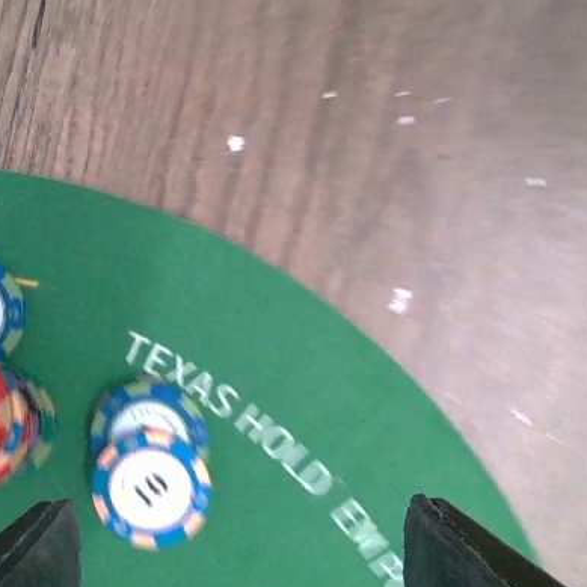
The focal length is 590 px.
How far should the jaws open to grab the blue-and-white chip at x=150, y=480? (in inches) around 1.6 inches
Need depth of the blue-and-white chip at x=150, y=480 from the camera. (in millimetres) around 199 millimetres
